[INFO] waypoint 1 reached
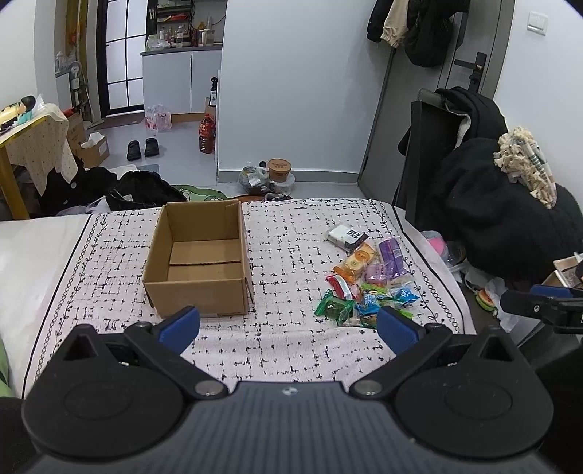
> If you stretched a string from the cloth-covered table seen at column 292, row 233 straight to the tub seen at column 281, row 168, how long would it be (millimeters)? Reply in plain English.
I'd say 949 millimeters.
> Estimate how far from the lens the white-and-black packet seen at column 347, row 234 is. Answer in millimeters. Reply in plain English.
I'd say 561 millimeters.
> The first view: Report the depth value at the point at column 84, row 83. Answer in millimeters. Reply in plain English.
Estimated at 1913 millimeters.
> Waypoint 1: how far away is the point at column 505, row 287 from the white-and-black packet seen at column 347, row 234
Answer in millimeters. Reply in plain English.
Somewhere around 432 millimeters.
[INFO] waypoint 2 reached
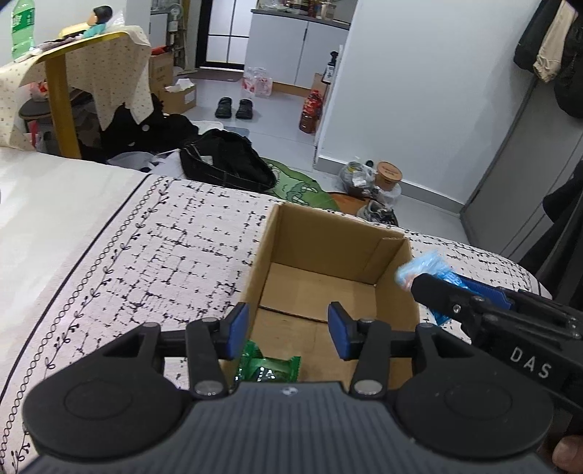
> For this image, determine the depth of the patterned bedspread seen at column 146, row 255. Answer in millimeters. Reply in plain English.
The depth is 327 millimeters.
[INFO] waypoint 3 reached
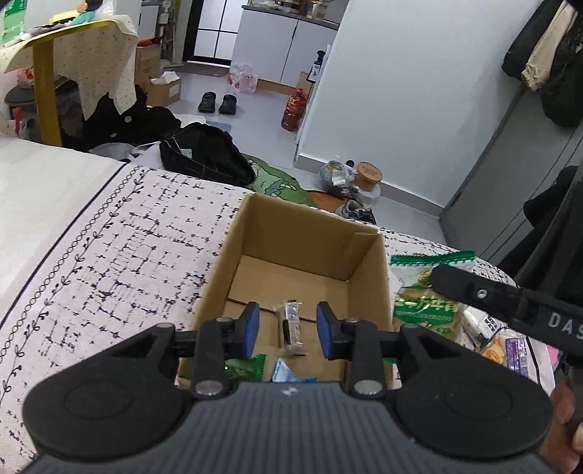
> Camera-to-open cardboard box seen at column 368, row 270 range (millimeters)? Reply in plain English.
Around 291 millimeters.
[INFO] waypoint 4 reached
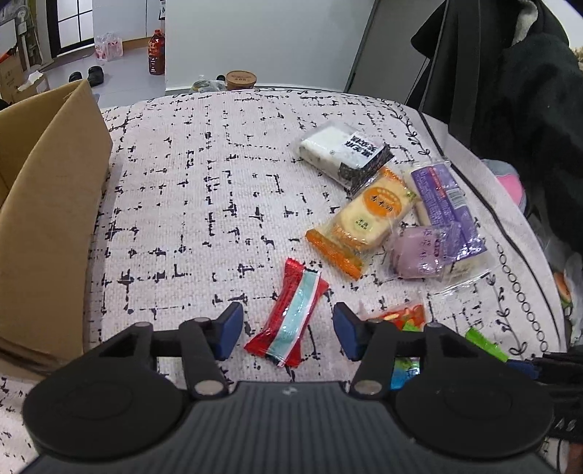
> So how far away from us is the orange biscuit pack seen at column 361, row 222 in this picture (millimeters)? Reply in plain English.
The orange biscuit pack seen at column 361, row 222 sits about 187 millimeters away.
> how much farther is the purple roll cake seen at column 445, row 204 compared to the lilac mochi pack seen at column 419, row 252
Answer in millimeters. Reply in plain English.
Just about 33 millimeters.
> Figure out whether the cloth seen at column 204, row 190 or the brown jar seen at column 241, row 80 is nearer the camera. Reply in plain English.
It's the cloth.
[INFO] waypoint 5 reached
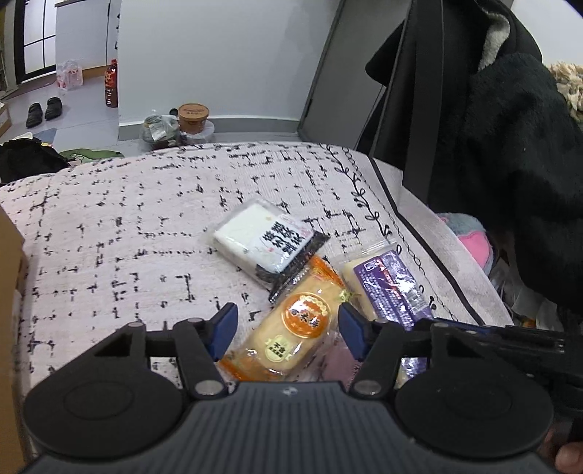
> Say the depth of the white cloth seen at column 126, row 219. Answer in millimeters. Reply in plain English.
Estimated at 211 millimeters.
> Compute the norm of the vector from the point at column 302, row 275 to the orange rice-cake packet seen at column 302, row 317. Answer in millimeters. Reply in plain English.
They're about 33 millimeters apart.
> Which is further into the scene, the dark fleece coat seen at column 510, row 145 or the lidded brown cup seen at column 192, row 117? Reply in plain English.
Probably the lidded brown cup.
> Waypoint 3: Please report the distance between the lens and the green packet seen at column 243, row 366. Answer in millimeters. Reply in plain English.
Roughly 216 millimeters from the viewpoint.
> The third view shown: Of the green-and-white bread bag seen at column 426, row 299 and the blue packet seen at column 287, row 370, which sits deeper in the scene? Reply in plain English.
The farther one is the blue packet.
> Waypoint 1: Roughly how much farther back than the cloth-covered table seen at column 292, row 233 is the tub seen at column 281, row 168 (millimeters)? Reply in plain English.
By about 864 millimeters.
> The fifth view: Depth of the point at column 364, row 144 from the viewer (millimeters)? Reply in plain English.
520 millimeters.
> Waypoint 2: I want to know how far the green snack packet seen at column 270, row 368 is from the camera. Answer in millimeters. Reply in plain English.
Around 226 millimeters.
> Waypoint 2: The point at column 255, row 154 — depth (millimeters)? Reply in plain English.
Around 1107 millimeters.
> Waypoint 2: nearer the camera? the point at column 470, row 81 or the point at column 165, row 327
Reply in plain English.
The point at column 165, row 327 is closer.
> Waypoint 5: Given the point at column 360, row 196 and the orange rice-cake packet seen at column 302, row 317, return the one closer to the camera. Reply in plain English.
Looks like the orange rice-cake packet seen at column 302, row 317.
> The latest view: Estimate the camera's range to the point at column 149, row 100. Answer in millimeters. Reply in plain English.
Around 957 millimeters.
